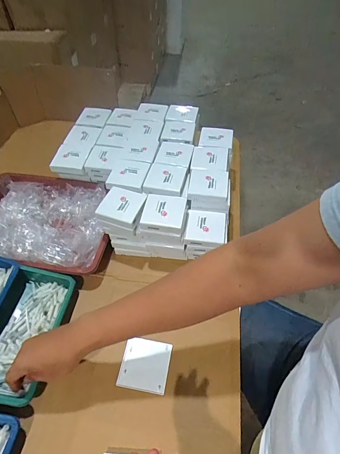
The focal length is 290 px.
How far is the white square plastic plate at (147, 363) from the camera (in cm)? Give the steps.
Endpoints: (150, 339), (139, 391)
Physical span ≈ 9.6 cm
Span in the image = √((150 - 139)² + (391 - 339)²) = 53 px
Depth = focal length × physical span / span in the image = 290 × 9.6 / 53 = 52.5 cm
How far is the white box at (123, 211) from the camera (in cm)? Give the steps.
Endpoints: (96, 209), (139, 220)
Physical span ≈ 9.5 cm
Span in the image = √((139 - 96)² + (220 - 209)²) = 44 px
Depth = focal length × physical span / span in the image = 290 × 9.5 / 44 = 62.6 cm
